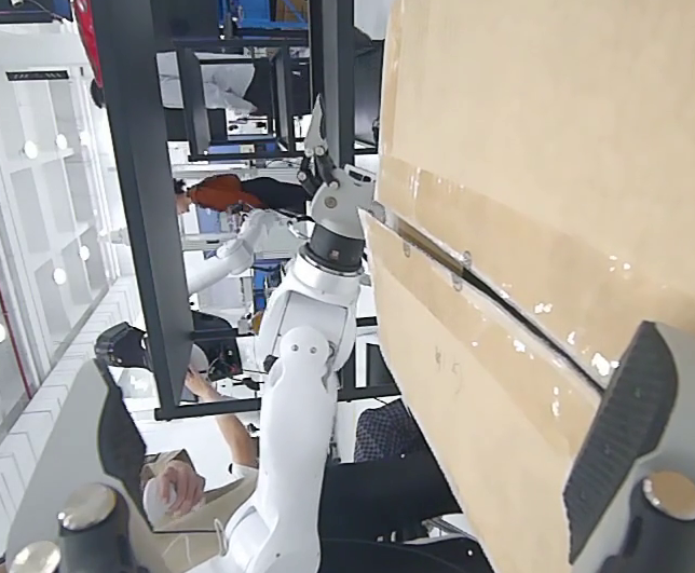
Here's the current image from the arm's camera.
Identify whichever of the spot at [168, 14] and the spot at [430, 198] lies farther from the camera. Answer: The spot at [168, 14].
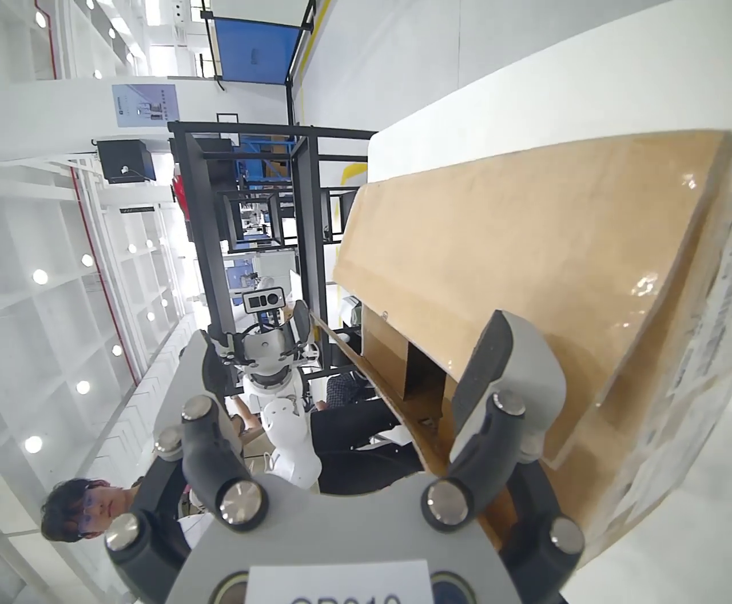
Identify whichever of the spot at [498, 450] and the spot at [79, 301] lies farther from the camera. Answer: The spot at [79, 301].
